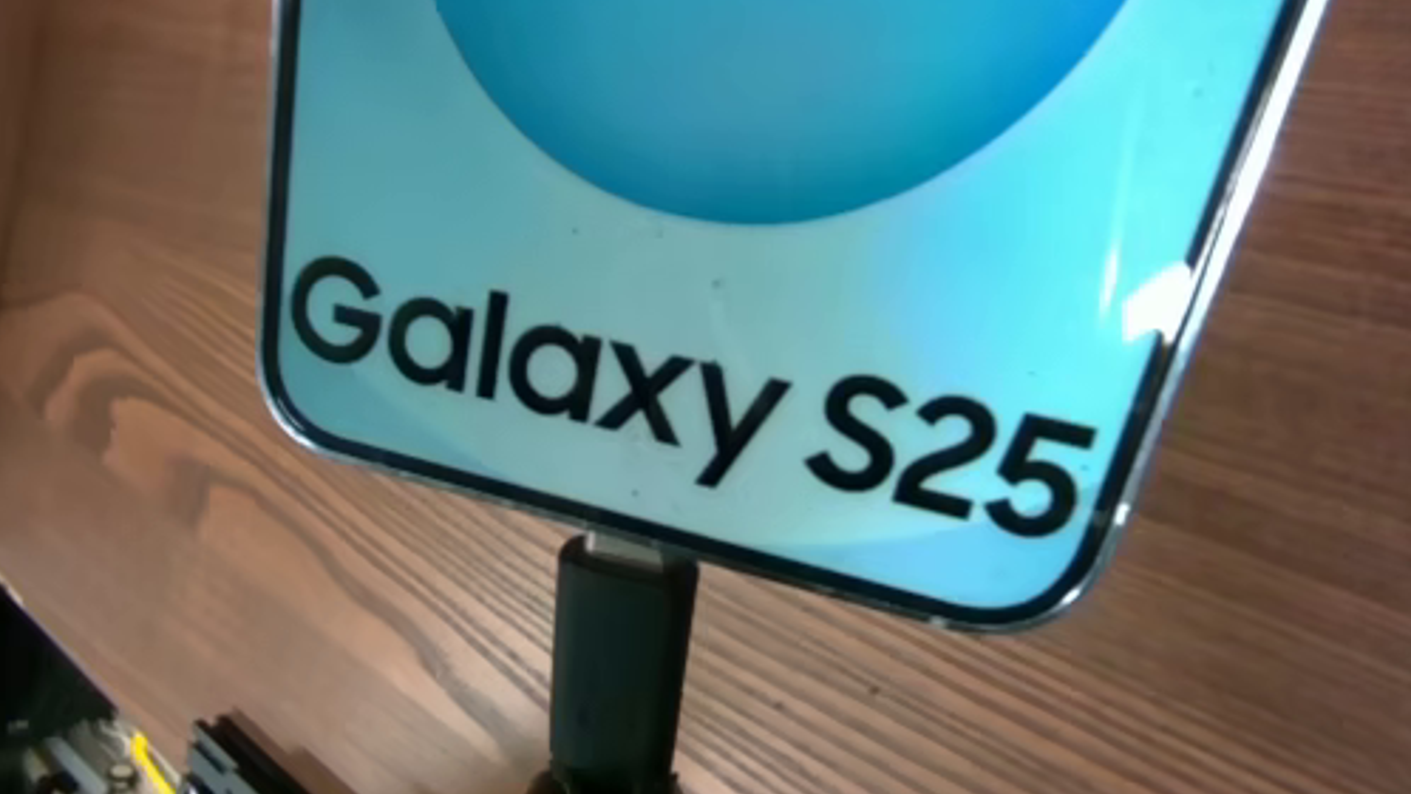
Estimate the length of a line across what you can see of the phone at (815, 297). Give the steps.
Actual size: about 7.2 cm
Endpoints: (264, 297), (1211, 297)
Size in pixels = 1211 - 264 = 947 px
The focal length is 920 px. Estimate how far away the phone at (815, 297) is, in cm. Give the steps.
Depth = focal length * actual size / size in pixels = 920 * 7.2 / 947 = 7.0 cm
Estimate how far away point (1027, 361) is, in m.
0.064
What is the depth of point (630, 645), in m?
0.083
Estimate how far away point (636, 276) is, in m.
0.070
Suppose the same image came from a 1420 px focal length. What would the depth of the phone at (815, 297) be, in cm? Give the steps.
Depth = focal length * actual size / size in pixels = 1420 * 7.2 / 947 = 10.8 cm
